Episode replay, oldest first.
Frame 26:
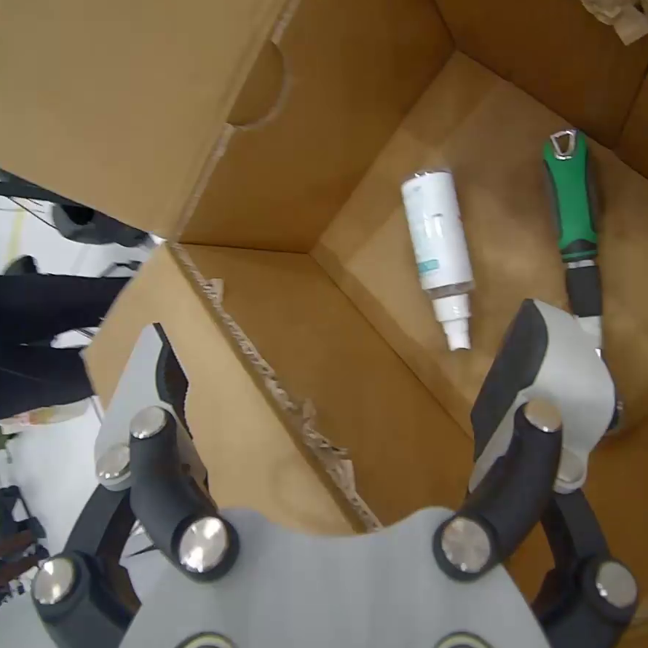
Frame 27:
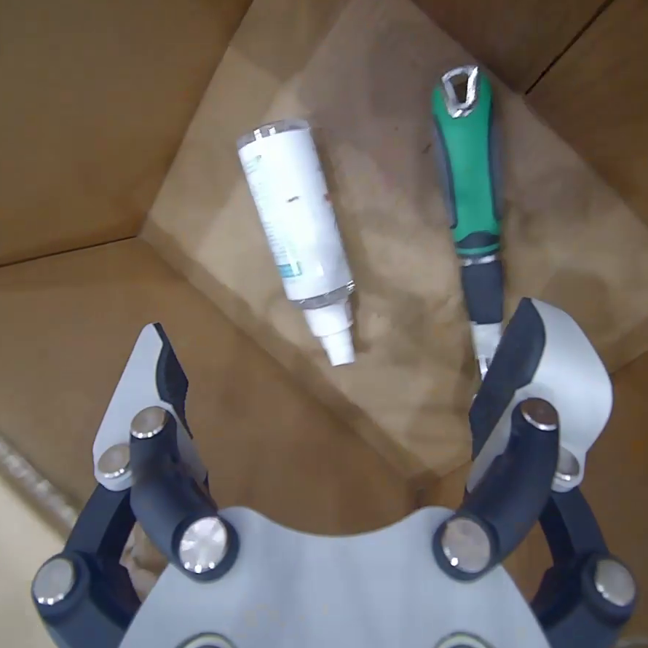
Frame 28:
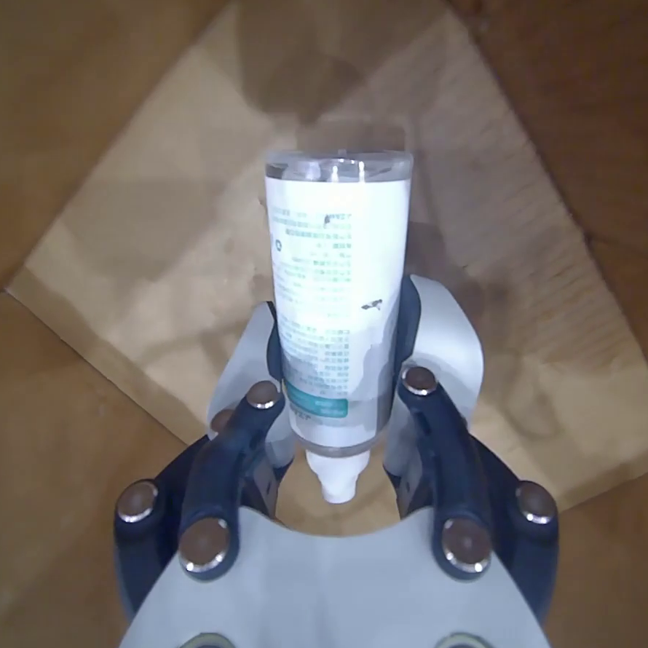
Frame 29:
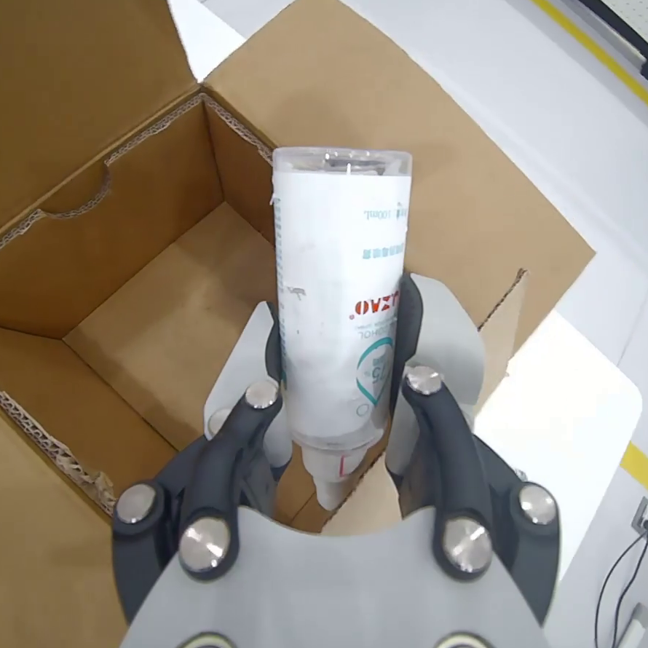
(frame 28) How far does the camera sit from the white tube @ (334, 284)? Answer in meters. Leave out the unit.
0.089

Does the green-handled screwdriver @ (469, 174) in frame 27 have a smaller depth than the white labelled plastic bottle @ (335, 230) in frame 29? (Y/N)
N

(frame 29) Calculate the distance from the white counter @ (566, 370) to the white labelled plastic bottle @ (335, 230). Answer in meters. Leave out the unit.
0.467

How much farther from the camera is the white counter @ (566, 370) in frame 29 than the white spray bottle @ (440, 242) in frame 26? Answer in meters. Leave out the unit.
0.191

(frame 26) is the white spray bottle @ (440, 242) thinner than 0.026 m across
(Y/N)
N

